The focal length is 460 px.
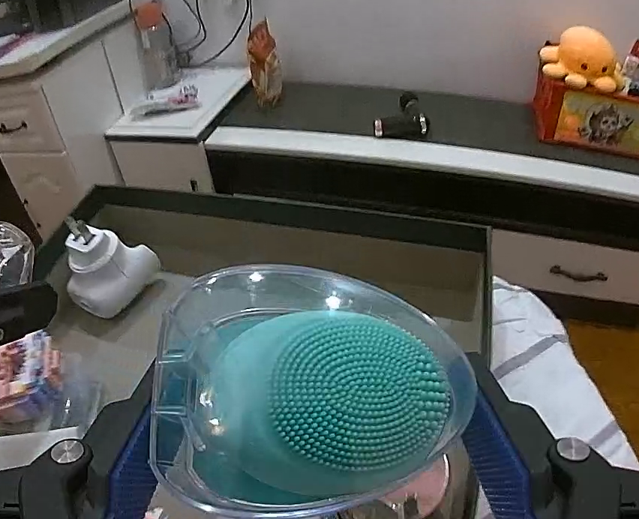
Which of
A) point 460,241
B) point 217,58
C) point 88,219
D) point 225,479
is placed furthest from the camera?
point 217,58

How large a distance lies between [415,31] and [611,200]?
64.6 cm

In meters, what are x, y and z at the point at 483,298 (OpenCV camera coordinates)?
(0.085, 0.021, 0.231)

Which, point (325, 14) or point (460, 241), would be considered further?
point (325, 14)

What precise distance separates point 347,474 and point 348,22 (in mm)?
1228

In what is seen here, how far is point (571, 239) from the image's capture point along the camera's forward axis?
0.929 m

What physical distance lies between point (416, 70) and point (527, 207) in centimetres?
49.0

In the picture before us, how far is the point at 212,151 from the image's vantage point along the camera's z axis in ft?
3.494

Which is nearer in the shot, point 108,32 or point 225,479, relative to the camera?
point 225,479

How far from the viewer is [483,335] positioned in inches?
8.31

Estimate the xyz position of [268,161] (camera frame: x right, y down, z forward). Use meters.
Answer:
(-0.118, -0.225, 1.047)

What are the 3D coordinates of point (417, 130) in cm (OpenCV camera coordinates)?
(21.9, -28.7, 99.0)

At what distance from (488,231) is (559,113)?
867 millimetres

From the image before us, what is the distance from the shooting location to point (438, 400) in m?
0.092

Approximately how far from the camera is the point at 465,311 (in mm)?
272

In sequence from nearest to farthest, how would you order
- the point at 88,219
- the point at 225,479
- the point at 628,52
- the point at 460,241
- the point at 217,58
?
the point at 225,479, the point at 460,241, the point at 88,219, the point at 628,52, the point at 217,58

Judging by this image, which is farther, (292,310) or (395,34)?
(395,34)

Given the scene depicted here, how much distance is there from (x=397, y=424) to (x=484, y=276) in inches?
6.79

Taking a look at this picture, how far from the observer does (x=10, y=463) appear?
0.160 meters

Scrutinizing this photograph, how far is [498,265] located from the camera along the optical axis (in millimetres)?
1046

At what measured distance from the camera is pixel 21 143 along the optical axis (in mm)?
982

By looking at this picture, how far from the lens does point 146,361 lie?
0.264 meters

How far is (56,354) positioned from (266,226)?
151 millimetres
